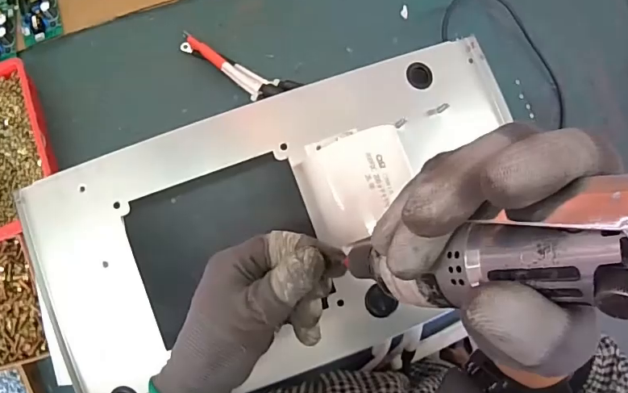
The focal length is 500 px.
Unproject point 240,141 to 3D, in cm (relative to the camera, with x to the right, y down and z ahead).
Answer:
(-6.2, -4.6, 41.5)

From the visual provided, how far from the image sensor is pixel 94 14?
0.560 m

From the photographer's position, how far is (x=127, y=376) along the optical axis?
0.376 metres

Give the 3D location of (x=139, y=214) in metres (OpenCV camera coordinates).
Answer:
(-0.199, 0.022, 0.545)

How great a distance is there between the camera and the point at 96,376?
1.229 feet

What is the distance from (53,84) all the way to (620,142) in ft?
2.593

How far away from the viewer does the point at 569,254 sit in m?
0.134

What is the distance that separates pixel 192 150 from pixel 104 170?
79mm

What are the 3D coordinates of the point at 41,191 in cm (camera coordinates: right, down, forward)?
(-23.7, -0.3, 38.8)

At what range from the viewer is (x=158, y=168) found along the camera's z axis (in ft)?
1.331

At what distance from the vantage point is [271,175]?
1.810 feet

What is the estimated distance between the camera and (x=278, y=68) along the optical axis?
1.906ft

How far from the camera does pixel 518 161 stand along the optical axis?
0.443 ft

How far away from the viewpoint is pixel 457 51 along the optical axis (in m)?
0.458
